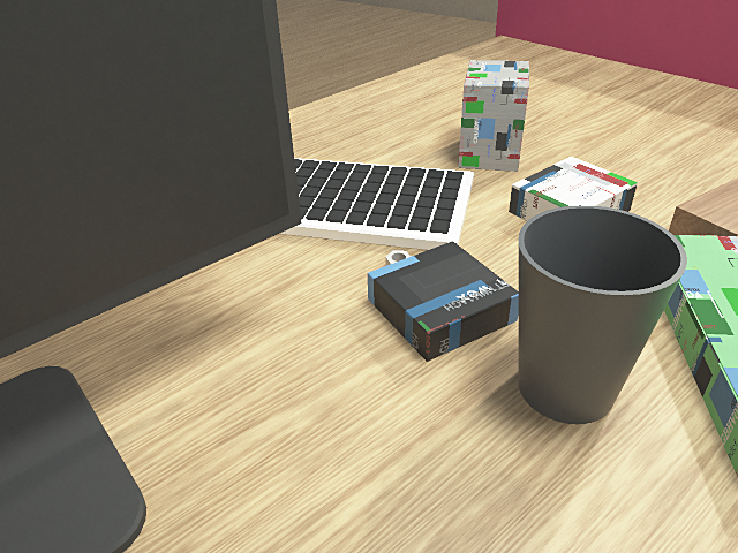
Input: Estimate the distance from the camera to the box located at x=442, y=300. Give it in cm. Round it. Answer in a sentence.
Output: The photo places the box located at x=442, y=300 at a depth of 44cm.
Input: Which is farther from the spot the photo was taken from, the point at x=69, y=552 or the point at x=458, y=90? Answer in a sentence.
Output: From the camera's viewpoint, the farther of the point at x=69, y=552 and the point at x=458, y=90 is the point at x=458, y=90.
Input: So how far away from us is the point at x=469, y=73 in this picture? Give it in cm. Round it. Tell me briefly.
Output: From the lens, the point at x=469, y=73 is about 62cm away.
